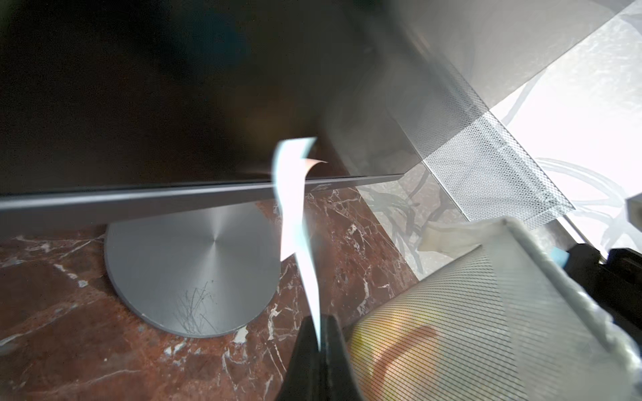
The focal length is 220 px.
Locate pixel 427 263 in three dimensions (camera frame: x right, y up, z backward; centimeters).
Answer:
(35.4, -19.8, -74.0)

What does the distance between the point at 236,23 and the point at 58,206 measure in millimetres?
67

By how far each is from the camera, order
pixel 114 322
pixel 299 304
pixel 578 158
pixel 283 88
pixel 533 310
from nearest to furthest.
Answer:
pixel 283 88, pixel 533 310, pixel 114 322, pixel 299 304, pixel 578 158

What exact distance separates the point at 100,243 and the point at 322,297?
28.8 centimetres

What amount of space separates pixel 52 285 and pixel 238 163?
20.8cm

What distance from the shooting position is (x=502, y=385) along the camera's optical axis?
158mm

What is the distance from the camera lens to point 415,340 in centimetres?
22.7

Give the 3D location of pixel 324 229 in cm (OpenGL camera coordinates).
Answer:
(1.1, -6.1, -48.8)

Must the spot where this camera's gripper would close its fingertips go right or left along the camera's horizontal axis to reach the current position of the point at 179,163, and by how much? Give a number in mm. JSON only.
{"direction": "left", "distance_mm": 48}

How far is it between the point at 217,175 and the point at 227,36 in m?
0.054

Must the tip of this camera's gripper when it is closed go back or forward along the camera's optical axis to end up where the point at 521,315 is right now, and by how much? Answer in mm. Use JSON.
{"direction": "forward", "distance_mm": 66}

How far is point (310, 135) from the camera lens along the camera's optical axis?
0.365 feet

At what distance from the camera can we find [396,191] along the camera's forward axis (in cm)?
76.7

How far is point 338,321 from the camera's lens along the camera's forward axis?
36.4 centimetres

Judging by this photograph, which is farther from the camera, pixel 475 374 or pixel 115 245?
pixel 115 245

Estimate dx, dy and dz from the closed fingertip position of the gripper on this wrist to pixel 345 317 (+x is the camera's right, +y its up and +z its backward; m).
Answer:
(0.043, -0.137, -0.283)

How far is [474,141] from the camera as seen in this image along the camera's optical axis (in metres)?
0.630

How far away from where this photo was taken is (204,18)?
0.048 meters

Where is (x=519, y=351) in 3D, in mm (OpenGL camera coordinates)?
(139, -99, -156)

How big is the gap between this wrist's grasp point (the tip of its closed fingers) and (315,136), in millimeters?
83

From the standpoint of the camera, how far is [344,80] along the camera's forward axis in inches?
3.58

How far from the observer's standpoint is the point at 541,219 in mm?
564

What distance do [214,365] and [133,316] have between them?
8.5 cm

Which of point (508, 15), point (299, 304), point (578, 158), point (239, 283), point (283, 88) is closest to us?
point (283, 88)

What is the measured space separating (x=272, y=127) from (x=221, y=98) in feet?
0.085

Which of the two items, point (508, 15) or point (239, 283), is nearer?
point (508, 15)

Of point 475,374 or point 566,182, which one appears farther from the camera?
point 566,182
